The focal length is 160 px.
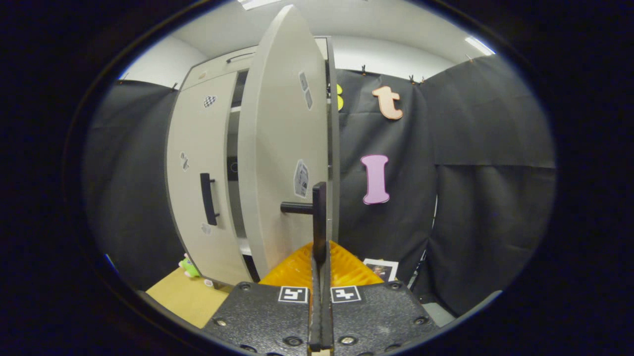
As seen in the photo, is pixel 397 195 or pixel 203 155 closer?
pixel 203 155

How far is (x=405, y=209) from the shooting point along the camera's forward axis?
2.991 feet

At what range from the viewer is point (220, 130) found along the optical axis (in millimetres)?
326

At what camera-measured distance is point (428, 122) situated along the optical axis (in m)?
0.843

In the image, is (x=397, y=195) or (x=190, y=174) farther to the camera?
(x=397, y=195)

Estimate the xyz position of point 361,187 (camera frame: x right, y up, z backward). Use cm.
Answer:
(25.4, -3.8, -89.2)

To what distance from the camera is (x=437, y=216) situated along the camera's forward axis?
865 mm

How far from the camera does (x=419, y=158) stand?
869 mm

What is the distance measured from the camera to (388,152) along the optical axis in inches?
33.90

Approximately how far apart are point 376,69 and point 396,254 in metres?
1.573

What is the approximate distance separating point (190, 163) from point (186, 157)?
0.028 meters

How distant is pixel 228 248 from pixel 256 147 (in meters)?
0.405

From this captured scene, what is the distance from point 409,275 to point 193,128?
172.0 centimetres

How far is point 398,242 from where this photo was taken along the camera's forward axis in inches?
37.19

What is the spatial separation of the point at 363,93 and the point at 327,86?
73.3 cm

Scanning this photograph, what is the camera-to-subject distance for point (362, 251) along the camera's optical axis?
37.44 inches

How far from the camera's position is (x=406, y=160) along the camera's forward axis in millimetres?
879

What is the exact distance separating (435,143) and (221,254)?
1298 mm

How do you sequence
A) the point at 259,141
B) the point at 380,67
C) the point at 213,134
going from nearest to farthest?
1. the point at 259,141
2. the point at 213,134
3. the point at 380,67

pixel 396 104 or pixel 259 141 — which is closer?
pixel 259 141

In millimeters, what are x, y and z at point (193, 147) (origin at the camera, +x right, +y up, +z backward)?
(-341, 108, -327)

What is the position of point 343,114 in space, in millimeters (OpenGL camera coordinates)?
(156, 455, -866)

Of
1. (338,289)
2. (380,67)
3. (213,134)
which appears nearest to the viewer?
(338,289)
